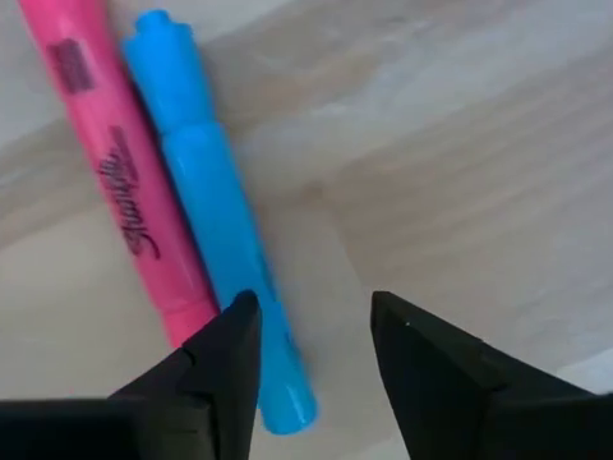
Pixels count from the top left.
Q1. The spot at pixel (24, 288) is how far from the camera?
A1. Looking through the camera, the spot at pixel (24, 288) is about 12.2 cm away.

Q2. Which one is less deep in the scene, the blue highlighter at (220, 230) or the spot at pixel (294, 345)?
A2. Looking at the blue highlighter at (220, 230) and the spot at pixel (294, 345), what sits nearer the lens is the blue highlighter at (220, 230).

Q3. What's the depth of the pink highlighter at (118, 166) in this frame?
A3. The camera is separated from the pink highlighter at (118, 166) by 10.2 cm.

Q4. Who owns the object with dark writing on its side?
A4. Can't tell from the photo

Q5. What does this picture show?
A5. It shows a black gripper above a pink marker and a blue marker lying next to each other on a light wood-look surface.

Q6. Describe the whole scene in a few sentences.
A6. A pink marker with dark writing and a plain blue marker lie side by side at a slant on a pale, wood-grained surface. Two black gripper fingers reach in from the bottom edge, with the left one overlapping part of the blue marker. The right side of the surface is empty.

